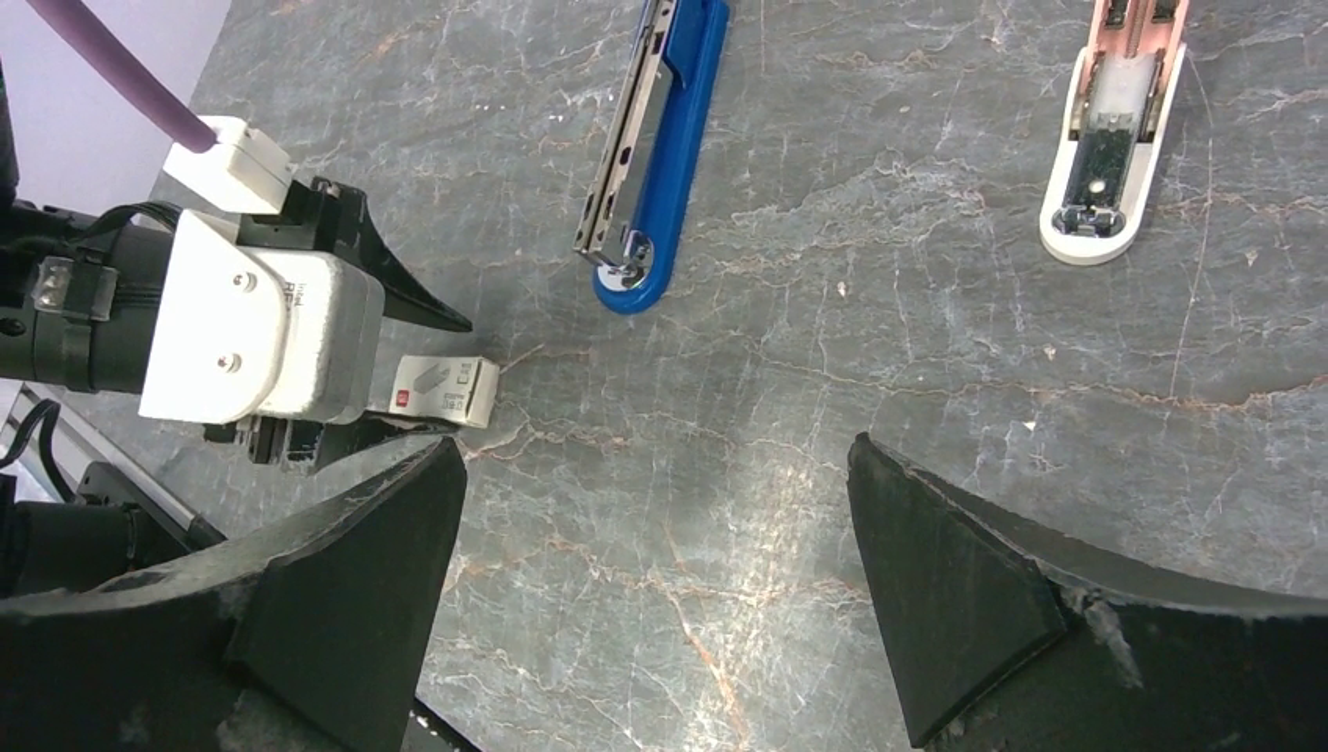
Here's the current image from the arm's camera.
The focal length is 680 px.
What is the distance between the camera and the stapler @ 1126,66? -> roughly 20.2 cm
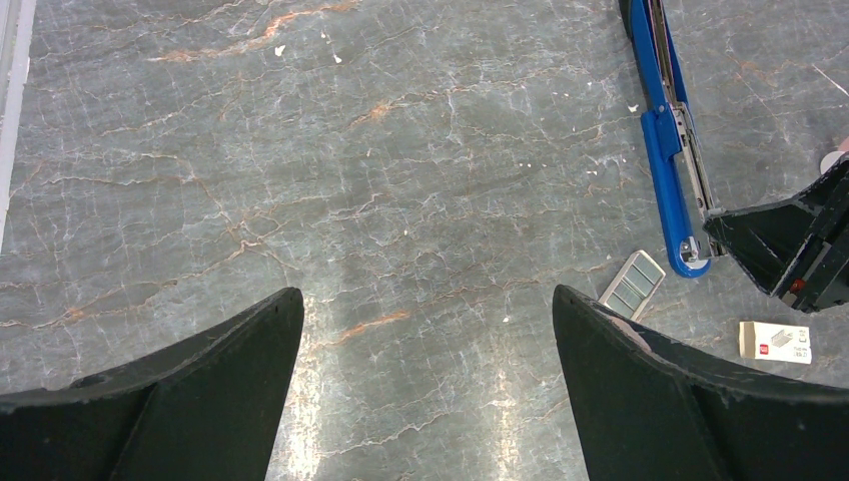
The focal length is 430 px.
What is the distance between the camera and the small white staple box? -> roughly 36.1 cm
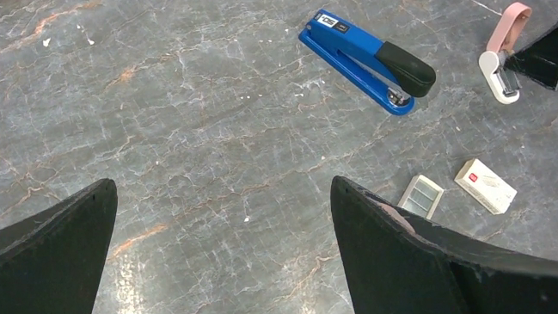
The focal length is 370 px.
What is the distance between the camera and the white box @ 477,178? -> roughly 39.0 cm
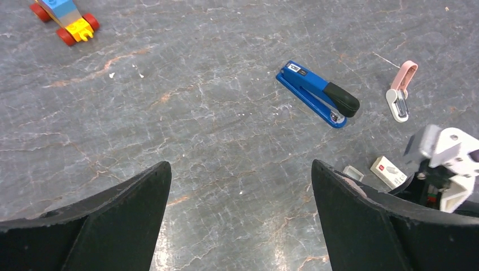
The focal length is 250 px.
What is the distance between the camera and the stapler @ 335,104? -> roughly 40.3 cm
